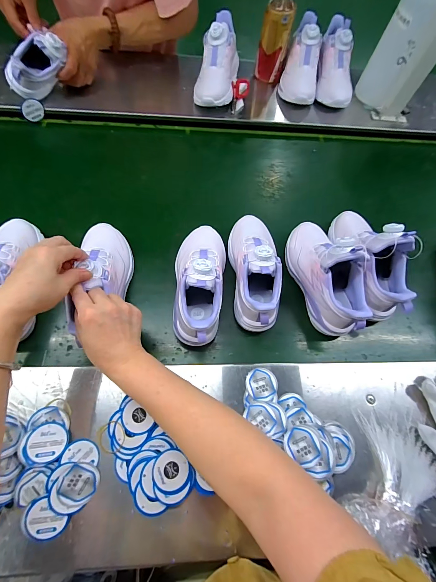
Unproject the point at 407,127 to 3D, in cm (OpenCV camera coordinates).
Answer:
(48.3, -41.9, 70.8)

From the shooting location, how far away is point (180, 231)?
0.561 meters

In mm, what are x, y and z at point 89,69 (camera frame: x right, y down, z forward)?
(-287, -493, 617)

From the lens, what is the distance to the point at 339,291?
497 millimetres

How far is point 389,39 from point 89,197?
72.8cm

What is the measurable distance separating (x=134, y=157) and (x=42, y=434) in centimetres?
54.8

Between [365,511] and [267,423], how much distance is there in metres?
0.155

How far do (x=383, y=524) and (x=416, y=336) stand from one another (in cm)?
30.7

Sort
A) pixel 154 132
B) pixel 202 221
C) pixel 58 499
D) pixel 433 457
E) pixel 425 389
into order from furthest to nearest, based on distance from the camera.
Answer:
pixel 154 132 > pixel 202 221 > pixel 425 389 > pixel 433 457 > pixel 58 499

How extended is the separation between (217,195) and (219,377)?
38.2 cm

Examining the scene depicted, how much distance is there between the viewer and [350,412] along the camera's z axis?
0.419 m

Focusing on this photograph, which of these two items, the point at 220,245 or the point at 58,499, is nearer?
the point at 58,499

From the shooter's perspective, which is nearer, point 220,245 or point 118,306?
point 118,306

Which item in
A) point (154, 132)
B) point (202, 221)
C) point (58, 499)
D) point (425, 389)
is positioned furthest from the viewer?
point (154, 132)

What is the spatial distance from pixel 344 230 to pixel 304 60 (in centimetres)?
43.6

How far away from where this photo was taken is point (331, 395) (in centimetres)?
42.7

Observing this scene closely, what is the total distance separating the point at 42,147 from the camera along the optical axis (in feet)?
2.021

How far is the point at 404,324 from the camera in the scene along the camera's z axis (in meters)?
0.517

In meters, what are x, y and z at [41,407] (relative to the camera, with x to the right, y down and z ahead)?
(-0.248, 0.164, 0.390)

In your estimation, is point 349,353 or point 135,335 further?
point 349,353

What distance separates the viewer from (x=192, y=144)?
0.650m

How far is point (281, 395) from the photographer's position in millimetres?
423

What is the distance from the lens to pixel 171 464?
35.8cm
